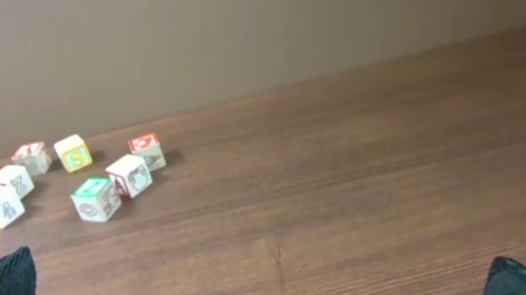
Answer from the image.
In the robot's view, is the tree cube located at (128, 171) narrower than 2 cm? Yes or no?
No.
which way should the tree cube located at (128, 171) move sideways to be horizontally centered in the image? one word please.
Right.
